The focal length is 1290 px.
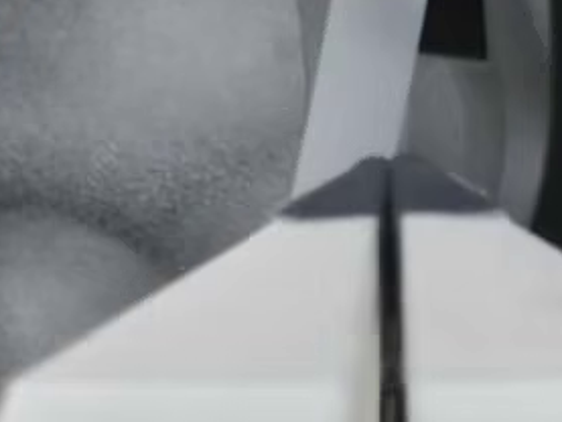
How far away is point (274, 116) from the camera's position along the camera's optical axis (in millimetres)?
287

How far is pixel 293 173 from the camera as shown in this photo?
0.941ft

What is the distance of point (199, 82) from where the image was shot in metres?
0.30

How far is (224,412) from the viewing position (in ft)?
0.22

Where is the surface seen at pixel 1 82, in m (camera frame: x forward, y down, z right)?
(0.361, -0.036, -0.077)

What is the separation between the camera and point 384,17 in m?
0.18

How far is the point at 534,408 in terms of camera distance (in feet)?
0.21

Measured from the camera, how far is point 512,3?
18.4cm

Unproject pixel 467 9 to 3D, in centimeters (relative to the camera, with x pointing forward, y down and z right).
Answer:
(19.6, -3.1, 2.9)

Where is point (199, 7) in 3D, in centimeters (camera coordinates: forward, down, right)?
(29.7, -4.7, -1.8)

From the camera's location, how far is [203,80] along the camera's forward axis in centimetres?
30.1

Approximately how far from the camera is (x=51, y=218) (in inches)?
14.12
